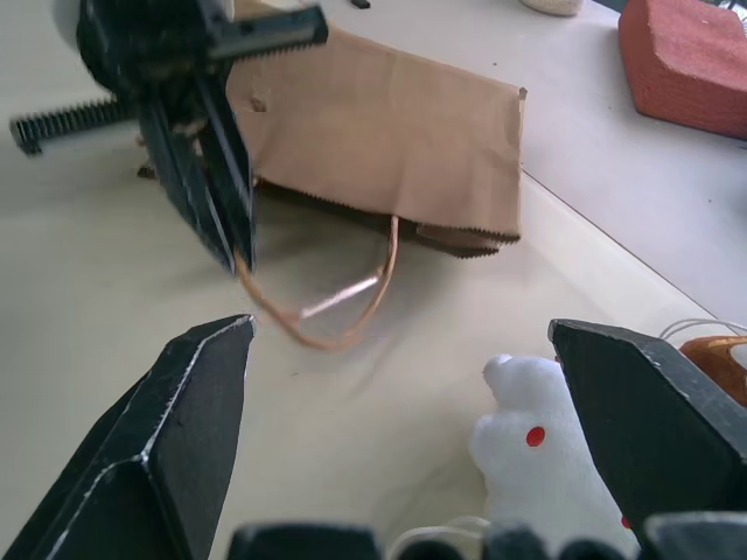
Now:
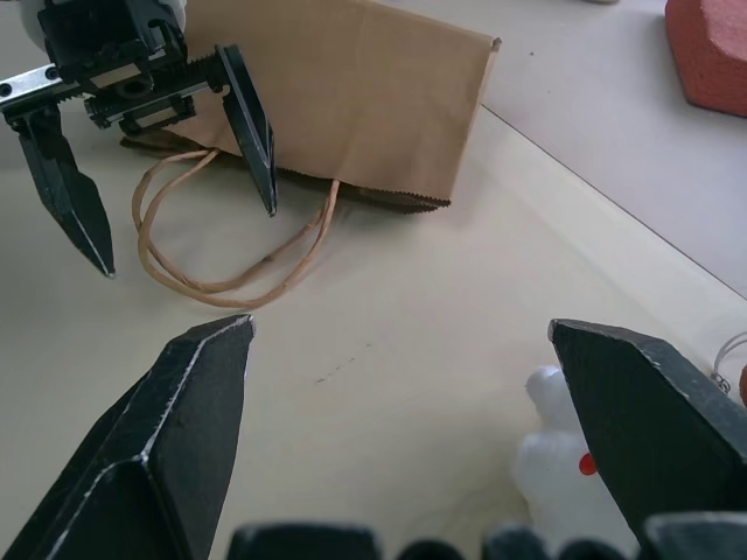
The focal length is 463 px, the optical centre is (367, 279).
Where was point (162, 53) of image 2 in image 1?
moved
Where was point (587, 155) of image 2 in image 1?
[545, 160]
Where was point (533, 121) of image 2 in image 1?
hidden
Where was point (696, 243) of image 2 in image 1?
[642, 241]
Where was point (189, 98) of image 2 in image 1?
moved
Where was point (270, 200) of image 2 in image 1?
moved
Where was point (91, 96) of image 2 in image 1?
moved
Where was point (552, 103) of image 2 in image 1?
hidden
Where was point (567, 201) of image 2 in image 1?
[526, 203]
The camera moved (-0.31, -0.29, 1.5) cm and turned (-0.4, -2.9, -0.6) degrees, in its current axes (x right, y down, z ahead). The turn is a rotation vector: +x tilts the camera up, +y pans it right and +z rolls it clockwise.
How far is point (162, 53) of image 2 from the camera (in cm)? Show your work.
Same point in image 1: it moved, so can't triangulate
Estimated depth ≈ 18.3 cm
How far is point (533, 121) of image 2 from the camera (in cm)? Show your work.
Same point in image 1: hidden, so can't triangulate
Estimated depth ≈ 34.5 cm
